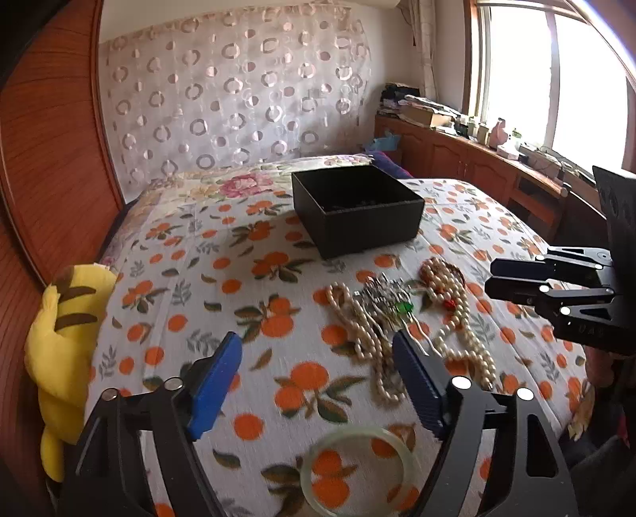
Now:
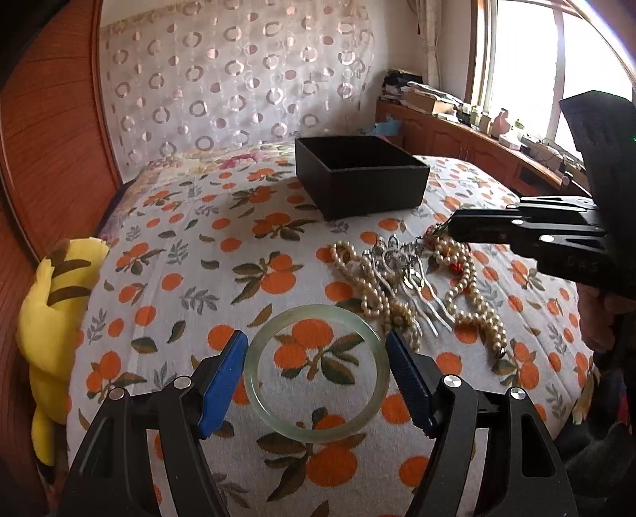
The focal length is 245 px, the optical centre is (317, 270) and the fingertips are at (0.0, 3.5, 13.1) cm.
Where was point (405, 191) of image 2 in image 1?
[400, 226]
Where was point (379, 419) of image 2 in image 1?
[369, 454]
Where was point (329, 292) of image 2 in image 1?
[325, 336]
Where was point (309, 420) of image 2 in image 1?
[307, 455]
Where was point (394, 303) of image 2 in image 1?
[386, 344]
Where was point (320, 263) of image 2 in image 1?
[317, 306]
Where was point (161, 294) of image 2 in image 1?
[168, 336]
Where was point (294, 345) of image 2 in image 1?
[293, 387]
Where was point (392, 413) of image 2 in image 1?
[380, 449]
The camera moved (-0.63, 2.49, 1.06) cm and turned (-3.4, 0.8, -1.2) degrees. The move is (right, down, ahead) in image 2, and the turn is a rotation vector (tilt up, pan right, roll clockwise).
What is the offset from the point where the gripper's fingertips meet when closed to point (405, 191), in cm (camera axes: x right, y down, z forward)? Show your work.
Match in image 1: (400, 226)
Lens distortion: too large to triangulate
Depth by eye ≈ 25.3 cm
Right of the camera ≈ 9.9 cm
Down from the camera ≈ -9.0 cm
Offset = (right, down, depth) − fingertips = (9.9, -9.0, 25.3) − (0.0, 3.5, 13.1) = (9.9, -12.5, 12.2) cm
Would the fingertips close on that exact spot? no
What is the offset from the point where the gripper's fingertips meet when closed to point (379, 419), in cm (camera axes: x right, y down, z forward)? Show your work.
Match in image 1: (369, 454)
Lens distortion: too large to triangulate
Depth by eye ≈ 11.9 cm
Right of the camera ≈ 3.6 cm
Down from the camera ≈ 8.6 cm
Offset = (right, down, depth) − fingertips = (3.6, 8.6, 11.9) − (0.0, 3.5, 13.1) = (3.6, 5.1, -1.2) cm
Would the fingertips close on that exact spot? no
